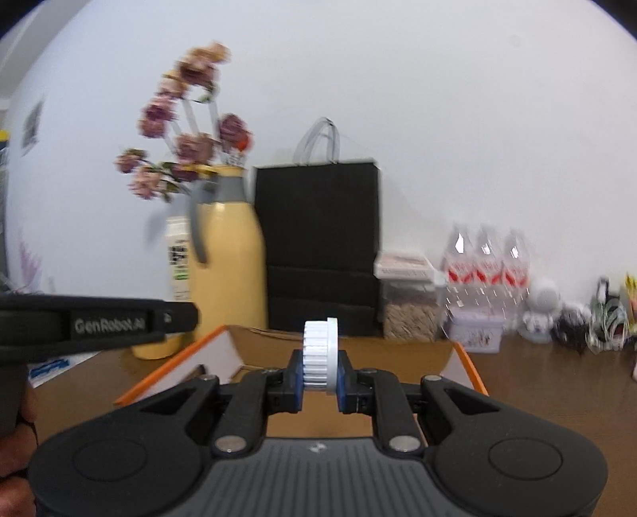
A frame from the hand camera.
Say how far the surface at 232,442 is from the surface at 514,113. (Unit: mm)
724 millimeters.
i need the depth for the surface at 520,98
(Unit: mm)
441 millimeters.
the depth at the surface at 276,169? (Unit: mm)
541 millimeters.
What's the range from the camera to the surface at 232,442? (Unit: mm)
56 millimeters.
Depth estimate for the surface at 419,170, please. (Unit: mm)
555 millimeters.
Does the surface at 440,188 lie beyond 300 millimeters of the camera?
Yes.
Range to the surface at 514,113? (Unit: mm)
457 millimeters.
How far is the surface at 385,162 from me, looking through this camera? (Unit: mm)
572 millimeters.
